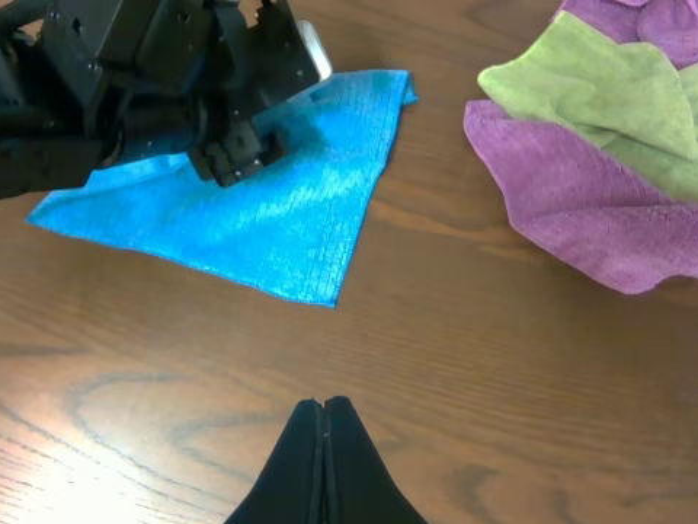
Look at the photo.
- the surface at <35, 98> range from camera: 21.1 centimetres.
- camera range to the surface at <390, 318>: 41.7 centimetres.
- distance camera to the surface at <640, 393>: 41.3 centimetres.
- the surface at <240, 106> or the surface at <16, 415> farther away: The surface at <16, 415>.
